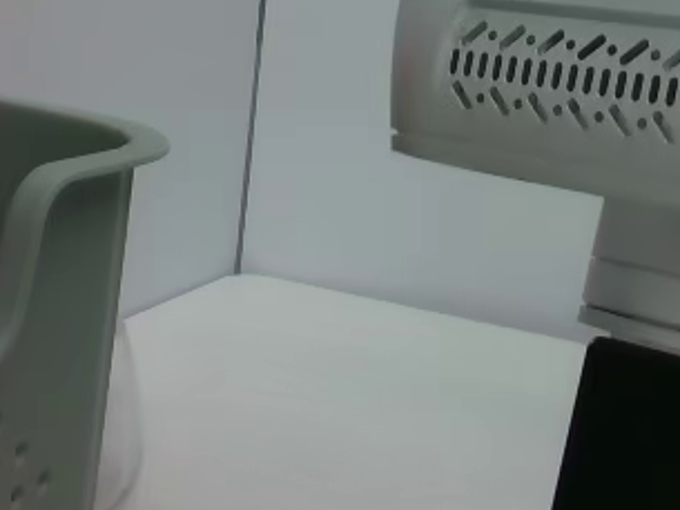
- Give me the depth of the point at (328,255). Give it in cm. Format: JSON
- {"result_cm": 92.5}
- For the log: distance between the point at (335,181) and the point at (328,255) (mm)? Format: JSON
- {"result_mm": 51}
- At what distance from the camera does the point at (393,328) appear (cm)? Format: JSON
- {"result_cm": 85.4}
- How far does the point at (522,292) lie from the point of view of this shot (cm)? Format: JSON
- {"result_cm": 88.5}
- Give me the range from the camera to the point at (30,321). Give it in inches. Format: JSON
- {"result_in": 11.4}
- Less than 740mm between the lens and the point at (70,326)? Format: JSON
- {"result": true}
